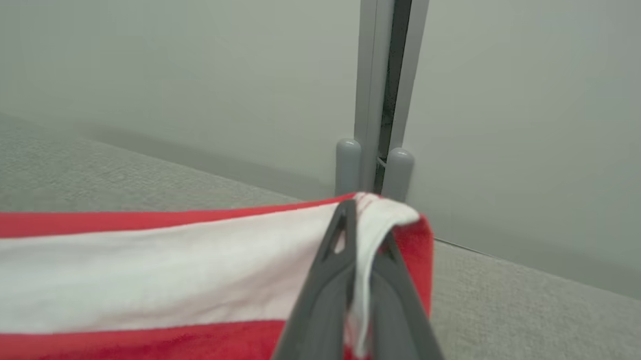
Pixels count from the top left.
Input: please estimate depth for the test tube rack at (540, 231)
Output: I can't see the test tube rack here.
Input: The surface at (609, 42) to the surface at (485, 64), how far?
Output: 12 centimetres.
